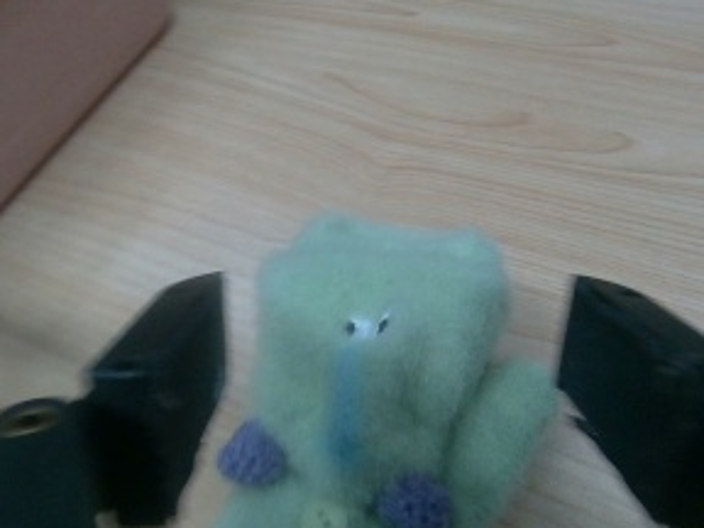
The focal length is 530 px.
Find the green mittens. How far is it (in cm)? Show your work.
Location: (380, 363)
Opposite edges: (252, 388), (533, 453)
Size in the image = sqrt((533 - 252)^2 + (453 - 388)^2) = 288 px
Physical size ≈ 7.3 cm
Distance from the camera = focal length * physical size / size in the image = 530 * 7.3 / 288 = 13.4 cm
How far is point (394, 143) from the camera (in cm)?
23.1
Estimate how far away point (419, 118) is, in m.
0.24
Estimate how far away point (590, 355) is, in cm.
8.7
